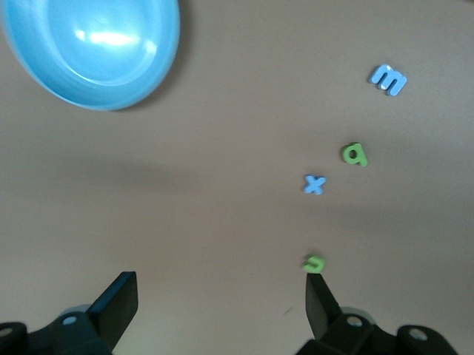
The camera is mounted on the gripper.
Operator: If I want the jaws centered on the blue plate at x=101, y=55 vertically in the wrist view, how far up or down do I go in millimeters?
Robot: 198 mm up
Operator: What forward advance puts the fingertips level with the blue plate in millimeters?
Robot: 200 mm
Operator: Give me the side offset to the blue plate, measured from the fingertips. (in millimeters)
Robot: 158 mm left
